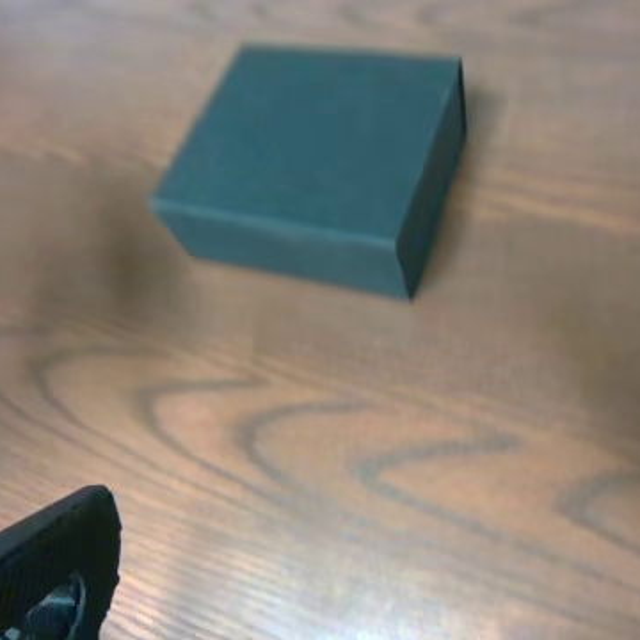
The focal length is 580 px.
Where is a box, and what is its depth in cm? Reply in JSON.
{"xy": [301, 194], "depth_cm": 41.3}
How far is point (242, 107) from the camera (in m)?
0.466
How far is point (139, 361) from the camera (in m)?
0.476
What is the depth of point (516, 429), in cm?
39.5
